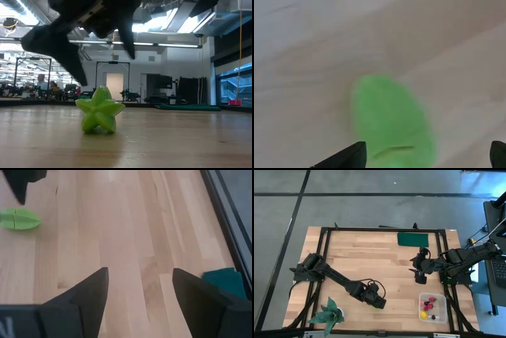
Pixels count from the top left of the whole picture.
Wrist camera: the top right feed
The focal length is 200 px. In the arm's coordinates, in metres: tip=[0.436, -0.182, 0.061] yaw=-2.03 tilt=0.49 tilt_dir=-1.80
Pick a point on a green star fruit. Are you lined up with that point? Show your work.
Green star fruit: pixel (392, 130)
Where the gripper would land: (385, 124)
Gap right in the picture ≈ 0.006 m
Gap up in the picture ≈ -0.005 m
Picture right, in the arm's axes = (cos(yaw), sin(yaw)) = (cos(-2.03), sin(-2.03)) = (-0.443, -0.896)
Picture up, in the arm's axes = (-sin(yaw), cos(yaw)) = (0.896, -0.443)
Move = gap right · picture right + gap up · picture up = 0.006 · (-0.443, -0.896) + (-0.005) · (0.896, -0.443) = (-0.007, -0.003) m
New position = tip + move = (0.436, -0.182) + (-0.007, -0.003) = (0.429, -0.185) m
Length of the move = √((-0.007)² + (-0.003)²) = 0.008 m
Lined up (within 0.02 m)? 0.008 < 0.02, so yes
